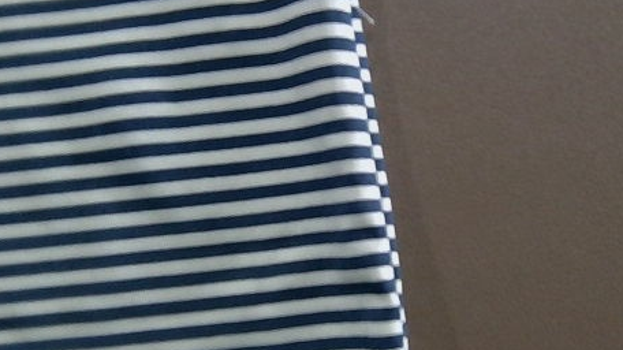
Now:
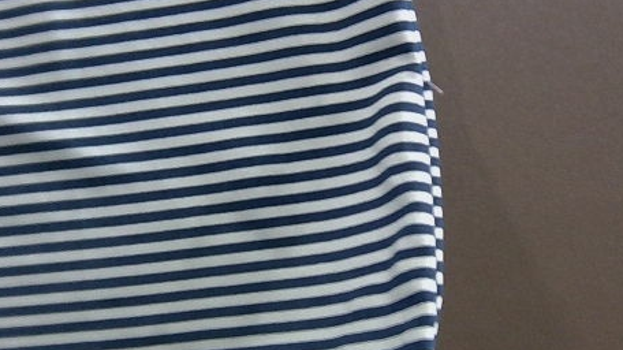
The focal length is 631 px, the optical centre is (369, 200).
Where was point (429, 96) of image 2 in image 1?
[358, 26]
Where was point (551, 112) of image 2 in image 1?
[506, 52]
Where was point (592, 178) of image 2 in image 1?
[554, 132]
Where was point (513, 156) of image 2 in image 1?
[459, 104]
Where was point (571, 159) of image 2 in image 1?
[530, 108]
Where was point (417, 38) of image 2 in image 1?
out of view
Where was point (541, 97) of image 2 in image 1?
[495, 33]
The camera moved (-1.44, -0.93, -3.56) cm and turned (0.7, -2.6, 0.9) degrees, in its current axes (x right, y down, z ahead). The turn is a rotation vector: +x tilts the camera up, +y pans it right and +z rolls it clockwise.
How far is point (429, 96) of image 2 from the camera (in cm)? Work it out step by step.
In image 1: (358, 26)
Lens distortion: small
Corrected for the turn = (358, 26) rotated by (-0.7, 2.6, -0.9) degrees = (384, 34)
Disparity in y = 34 − 96 = -62 px
Pixels from centre = 34 − 200 = -166 px
Depth = (focal length × move down − pixels from centre × move ahead) ÷ disparity = (631 × (-0.93) − (-166) × (-3.56)) ÷ (-62) = (-586.83 − 590.96) ÷ (-62) = -1177.79 ÷ (-62) = 19.0 cm
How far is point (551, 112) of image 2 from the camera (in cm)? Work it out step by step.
In image 1: (506, 52)
Lens distortion: small
Corrected for the turn = (506, 52) rotated by (-0.7, 2.6, -0.9) degrees = (534, 56)
Disparity in y = 56 − 112 = -56 px
Pixels from centre = 56 − 200 = -144 px
Depth = (focal length × move down − pixels from centre × move ahead) ÷ disparity = (631 × (-0.93) − (-144) × (-3.56)) ÷ (-56) = (-586.83 − 512.64) ÷ (-56) = -1099.47 ÷ (-56) = 19.6 cm
